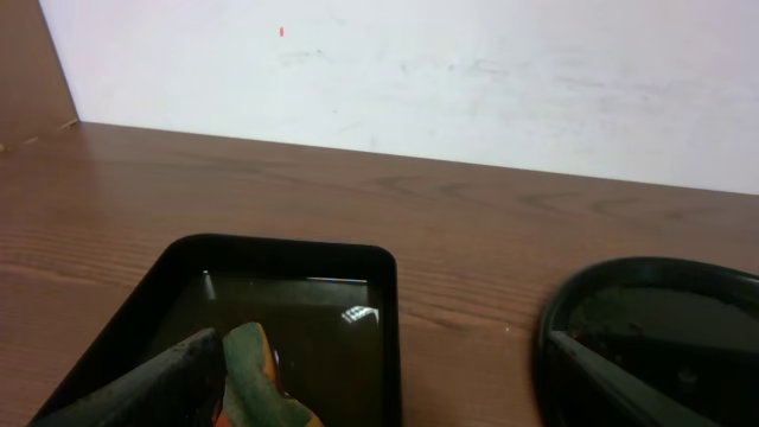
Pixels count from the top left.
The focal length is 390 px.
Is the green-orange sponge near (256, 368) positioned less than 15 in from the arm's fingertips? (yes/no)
Yes.

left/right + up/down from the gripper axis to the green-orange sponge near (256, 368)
Left 3.0 in and down 4.6 in.

